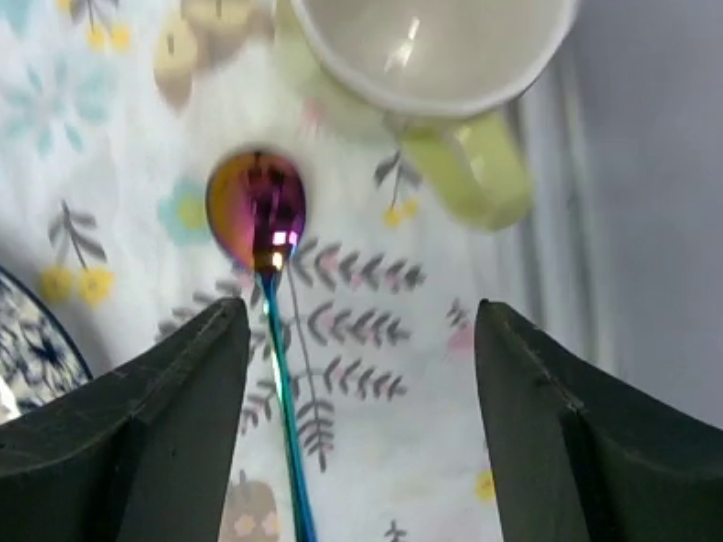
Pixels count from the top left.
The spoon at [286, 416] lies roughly 16.1 cm from the fingertips.
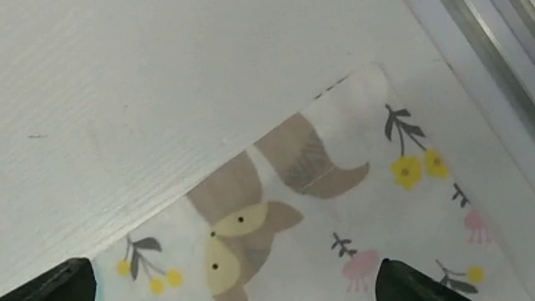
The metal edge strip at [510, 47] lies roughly 17.5 cm from the fingertips.
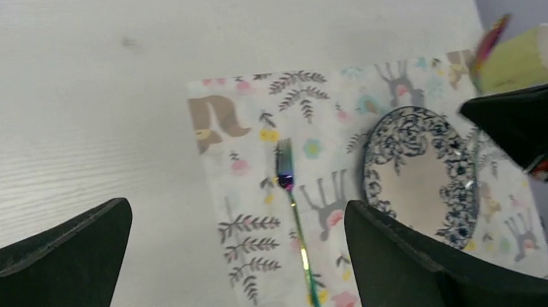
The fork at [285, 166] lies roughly 30.5 cm from the fingertips.
